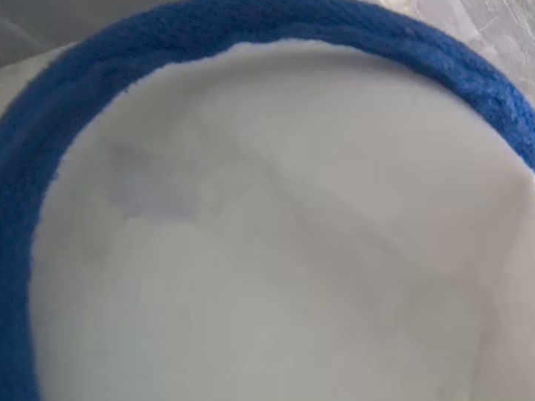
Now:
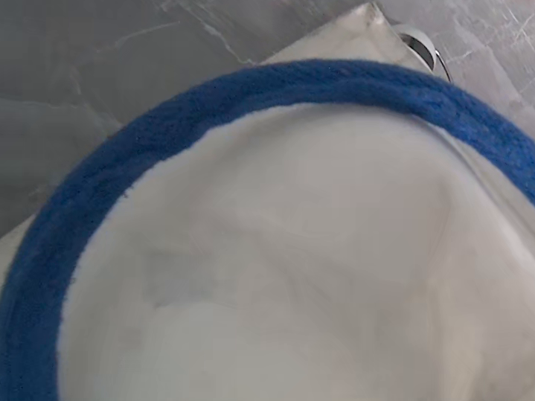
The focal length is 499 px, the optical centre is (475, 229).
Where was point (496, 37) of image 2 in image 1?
out of view
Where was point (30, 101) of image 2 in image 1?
out of view
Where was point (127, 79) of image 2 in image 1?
out of view
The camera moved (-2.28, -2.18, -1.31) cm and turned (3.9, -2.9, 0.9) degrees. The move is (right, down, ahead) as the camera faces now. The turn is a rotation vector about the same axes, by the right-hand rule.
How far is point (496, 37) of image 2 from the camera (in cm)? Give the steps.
Same point in image 1: out of view, so can't triangulate
Depth by eye ≈ 58.9 cm
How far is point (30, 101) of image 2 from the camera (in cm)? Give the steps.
Same point in image 1: out of view, so can't triangulate
Depth by eye ≈ 26.2 cm
